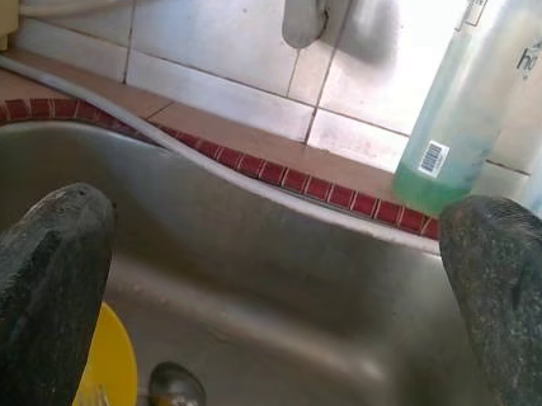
How far away from the viewer does the spot at pixel x=295, y=182 sit? Measure in millimeters.

Depth: 416 mm.

Measured from the camera, is the spoon located at x=178, y=395 farther than the spot at pixel x=359, y=103?

no

Given the spot at pixel x=112, y=386 and the spot at pixel x=287, y=226, return the one closer to the camera.

Looks like the spot at pixel x=112, y=386.

Please identify which of the spot at pixel x=177, y=350 and the spot at pixel x=488, y=37 is nearest the camera.

The spot at pixel x=488, y=37.

Estimate depth: the spot at pixel x=363, y=80. Measure in millimeters.

447 mm, roughly.

Please compute the straight-line distance between the spoon located at x=178, y=395 and the spot at pixel x=112, y=386. Measure in millimeters.

Somewhere around 54 mm.

Taking depth into account, what's the distance between the spot at pixel x=177, y=350 and the spot at pixel x=295, y=182? Measure in millimeters.

My estimate is 172 mm.

